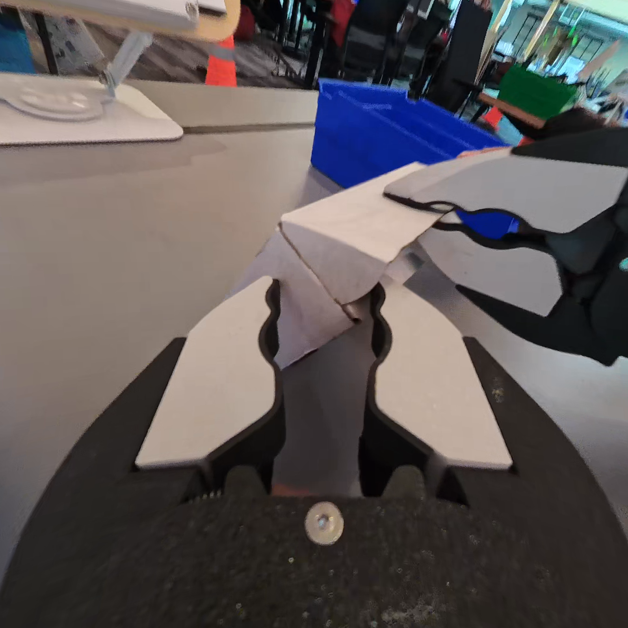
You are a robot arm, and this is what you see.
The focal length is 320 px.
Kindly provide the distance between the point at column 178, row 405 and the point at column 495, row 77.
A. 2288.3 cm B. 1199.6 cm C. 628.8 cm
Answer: C.
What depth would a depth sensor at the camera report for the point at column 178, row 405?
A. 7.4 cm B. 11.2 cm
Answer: A.
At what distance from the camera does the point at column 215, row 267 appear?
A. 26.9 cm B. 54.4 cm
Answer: A.
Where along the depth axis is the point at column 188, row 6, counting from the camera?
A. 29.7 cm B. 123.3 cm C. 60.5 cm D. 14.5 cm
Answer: A.
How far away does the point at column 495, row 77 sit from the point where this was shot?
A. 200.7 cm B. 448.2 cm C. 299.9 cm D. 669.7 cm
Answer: B.
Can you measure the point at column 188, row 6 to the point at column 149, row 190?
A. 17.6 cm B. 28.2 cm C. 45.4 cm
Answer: A.
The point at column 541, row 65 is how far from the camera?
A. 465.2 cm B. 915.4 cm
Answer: A.
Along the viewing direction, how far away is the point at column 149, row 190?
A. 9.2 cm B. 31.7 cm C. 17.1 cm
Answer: B.
